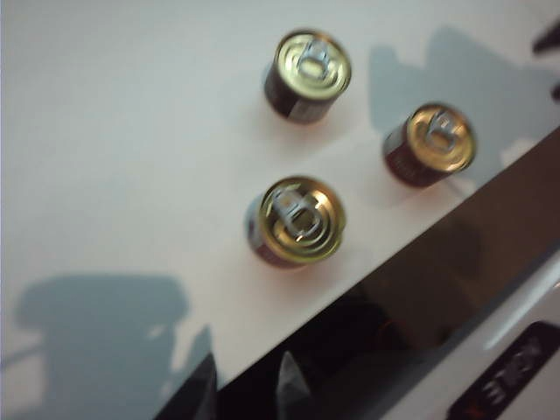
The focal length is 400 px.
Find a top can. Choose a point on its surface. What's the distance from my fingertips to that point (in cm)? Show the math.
Where the fingertips would meet: at (248, 370), depth ≈ 9.5 cm
Top can: at (311, 63), depth ≈ 26.6 cm
Ahead = object depth - fingertip depth = 26.6 - 9.5 = 17.1 cm
Right of the fingertips ≈ 2.6 cm
Down from the fingertips ≈ -13.7 cm
Straight-line distance = √(ahead² + right² + down²) = √(17.1² + 2.6² + (-13.7)²) = 22.1 cm
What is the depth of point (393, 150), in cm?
28.9
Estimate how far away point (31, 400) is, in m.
0.202
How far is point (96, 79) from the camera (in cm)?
25.8
